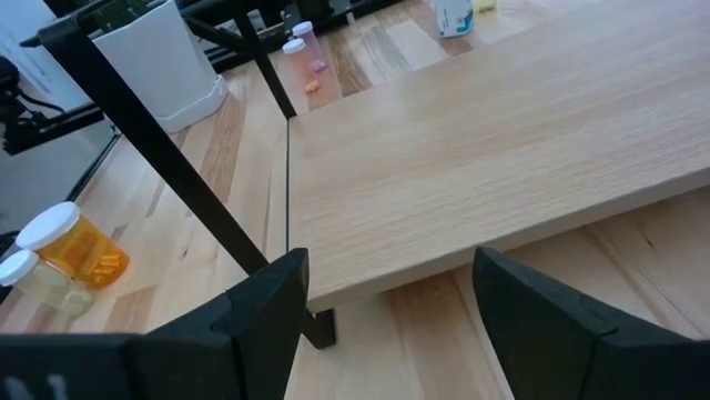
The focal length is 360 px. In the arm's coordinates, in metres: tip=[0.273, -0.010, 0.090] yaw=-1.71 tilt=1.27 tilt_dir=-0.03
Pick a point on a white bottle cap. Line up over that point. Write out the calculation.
White bottle cap: pixel (56, 221)
Spot straight below the gripper: (449, 396)
Error right in the image ≈ -0.267 m
Error up in the image ≈ 0.130 m
Image right, in the arm's axes = (cos(yaw), sin(yaw)) = (cos(-1.71), sin(-1.71)) = (-0.139, -0.990)
Image up, in the arm's axes = (-sin(yaw), cos(yaw)) = (0.990, -0.139)
Move = error right × image right + error up × image up = -0.267 × (-0.139, -0.990) + 0.130 × (0.990, -0.139) = (0.166, 0.246) m
Target = tip + move = (0.273, -0.010) + (0.166, 0.246) = (0.439, 0.236) m
Distance to move = √(0.166² + 0.246²) = 0.297 m
Lined up before the move (within 0.02 m)? 0.297 ≥ 0.02, so no
